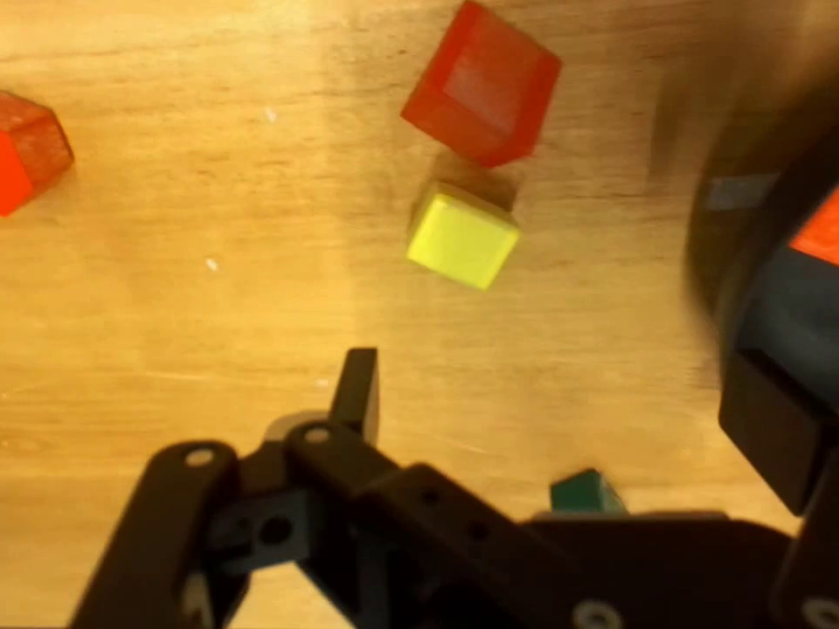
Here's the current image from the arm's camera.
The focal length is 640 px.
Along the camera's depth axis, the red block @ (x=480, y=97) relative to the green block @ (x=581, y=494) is closer.
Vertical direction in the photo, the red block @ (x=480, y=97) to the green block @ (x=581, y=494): down.
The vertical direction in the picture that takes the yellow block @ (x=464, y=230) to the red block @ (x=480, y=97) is up.
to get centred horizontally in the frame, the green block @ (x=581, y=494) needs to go left.
